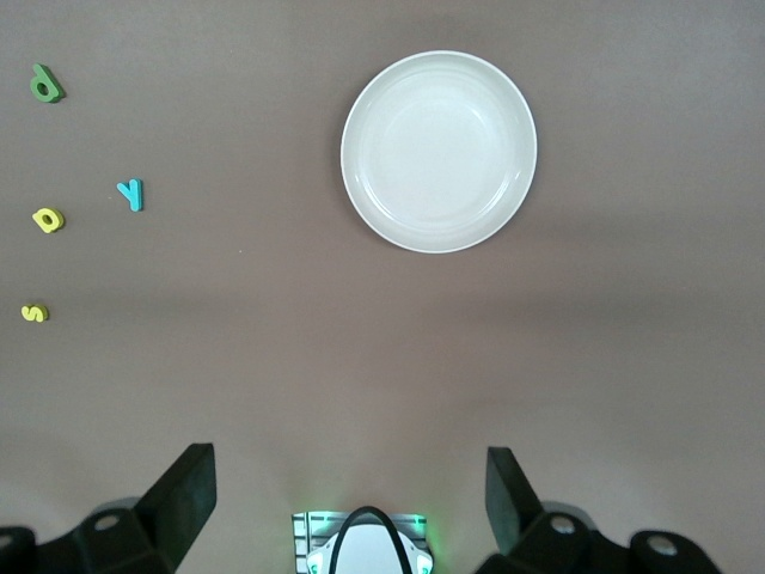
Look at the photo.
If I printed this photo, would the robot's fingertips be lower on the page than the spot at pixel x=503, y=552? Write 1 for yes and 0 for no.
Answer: 0.
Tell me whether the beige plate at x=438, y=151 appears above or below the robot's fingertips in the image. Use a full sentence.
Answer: The beige plate at x=438, y=151 appears above the robot's fingertips in the image.
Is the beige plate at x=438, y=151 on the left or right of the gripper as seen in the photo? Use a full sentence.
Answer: Relative to the gripper, the beige plate at x=438, y=151 is on the right.
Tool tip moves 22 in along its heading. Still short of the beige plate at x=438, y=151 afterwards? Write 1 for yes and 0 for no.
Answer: 0
